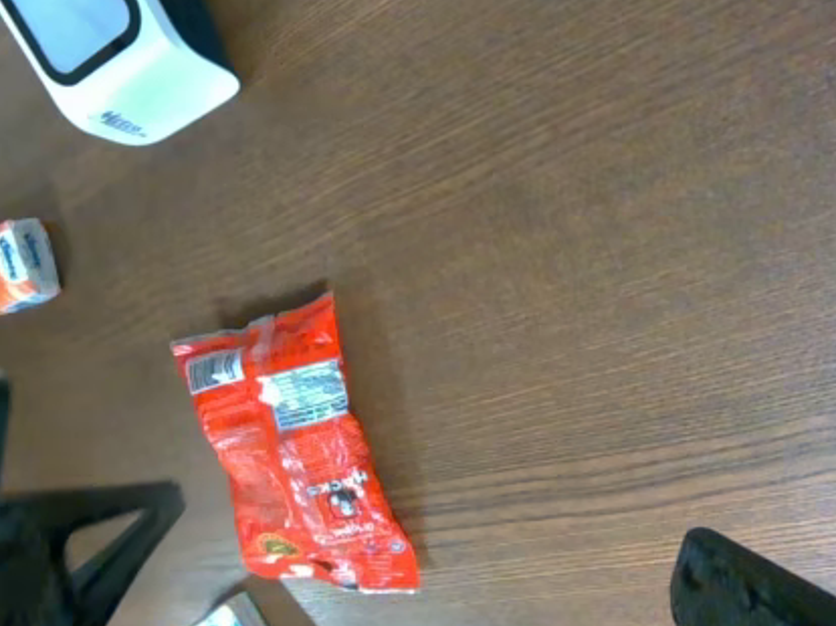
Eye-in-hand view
Operator: Give the along-axis distance from the fingertip plane to the small orange box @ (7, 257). [cm]
Robot: Approx. 34.8 centimetres.
Operator: What is the Euclidean distance from the gripper fingertips to the bag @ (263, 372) (cm)?
Robot: Approx. 26.1 centimetres.
Operator: how far left-right is the small orange box relative to the hand
[cm]
Robot: 24.1 centimetres left.
